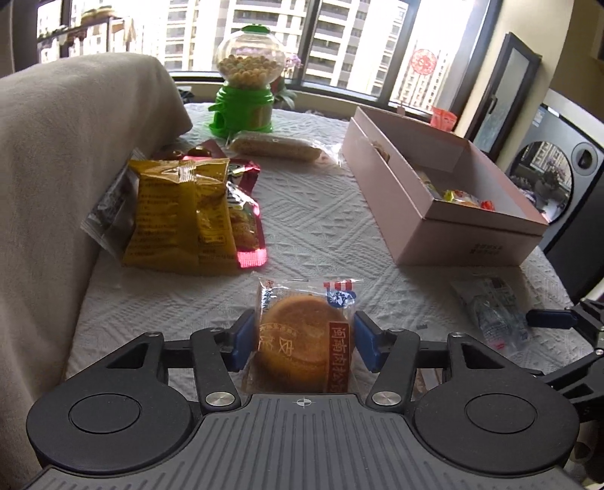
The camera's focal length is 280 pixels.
(1) Distance of the spot at pixel column 380, row 45 from camera < 1 metre?
A. Yes
B. No
Solution: B. No
(2) I'd like to know the distance between the spot at pixel column 220, row 160 and the spot at pixel column 380, row 45.
A. 1.262 metres
B. 2.201 metres
C. 6.692 metres
D. 3.838 metres
Solution: B. 2.201 metres
(3) What's the z-distance of the spot at pixel column 220, row 160 from the camera?
A. 0.105 metres
B. 0.053 metres
C. 0.208 metres
Solution: C. 0.208 metres
(4) Camera-to-spot at pixel column 463, row 240 range?
A. 0.133 metres
B. 0.211 metres
C. 0.083 metres
Solution: B. 0.211 metres
(5) Out of the spot at pixel column 310, row 199 and the spot at pixel column 385, row 69, which is closer in?
A. the spot at pixel column 385, row 69
B. the spot at pixel column 310, row 199
Solution: B. the spot at pixel column 310, row 199
(6) Please give distance of the spot at pixel column 385, row 69 from the spot at pixel column 310, row 199.
A. 2.174 metres
B. 0.983 metres
C. 1.462 metres
Solution: A. 2.174 metres
(7) Judge whether the spot at pixel column 264, row 382 lies more than 0.2 metres away from the camera.
A. No
B. Yes
Solution: A. No
